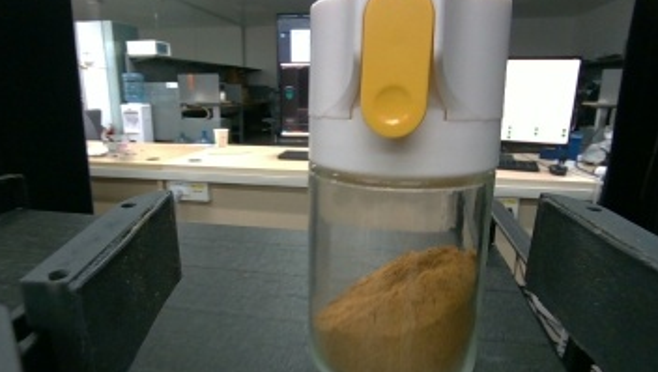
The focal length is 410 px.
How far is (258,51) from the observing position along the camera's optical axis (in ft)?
19.19

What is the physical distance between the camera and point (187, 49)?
5717 mm

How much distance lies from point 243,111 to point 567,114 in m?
4.33

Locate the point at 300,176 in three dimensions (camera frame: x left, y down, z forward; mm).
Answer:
(105, -34, 1460)

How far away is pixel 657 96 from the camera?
1.13 meters

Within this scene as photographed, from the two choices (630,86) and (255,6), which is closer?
(630,86)

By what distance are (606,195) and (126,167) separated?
1657 mm

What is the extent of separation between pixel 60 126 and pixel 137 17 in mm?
4717

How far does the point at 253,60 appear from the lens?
231.72 inches

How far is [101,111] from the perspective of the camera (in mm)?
4632

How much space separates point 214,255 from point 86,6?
18.560 ft

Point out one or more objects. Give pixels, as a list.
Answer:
- glass spice jar [404,189]

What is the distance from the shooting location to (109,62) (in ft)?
14.96

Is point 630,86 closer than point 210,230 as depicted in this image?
No

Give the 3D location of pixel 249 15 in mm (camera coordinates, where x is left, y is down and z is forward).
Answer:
(1109, -2373, 5594)

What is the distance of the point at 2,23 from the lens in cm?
102.8

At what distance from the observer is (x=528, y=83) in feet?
5.68

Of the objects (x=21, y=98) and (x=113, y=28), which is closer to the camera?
(x=21, y=98)
